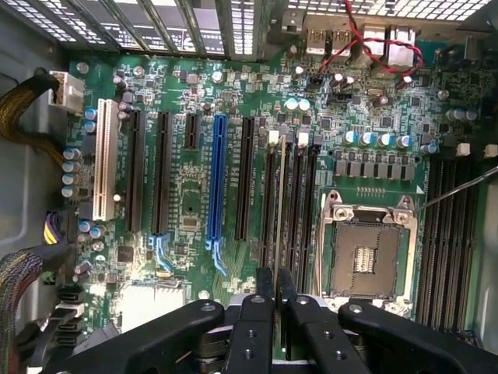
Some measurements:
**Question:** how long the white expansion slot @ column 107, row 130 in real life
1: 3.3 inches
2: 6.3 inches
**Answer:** 1: 3.3 inches

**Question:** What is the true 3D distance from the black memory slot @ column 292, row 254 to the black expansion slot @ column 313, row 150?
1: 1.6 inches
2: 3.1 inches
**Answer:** 2: 3.1 inches

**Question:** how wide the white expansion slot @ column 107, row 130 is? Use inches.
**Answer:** 0.5 inches

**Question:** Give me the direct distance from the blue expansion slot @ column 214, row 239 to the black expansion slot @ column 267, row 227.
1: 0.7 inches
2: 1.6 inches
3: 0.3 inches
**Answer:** 2: 1.6 inches

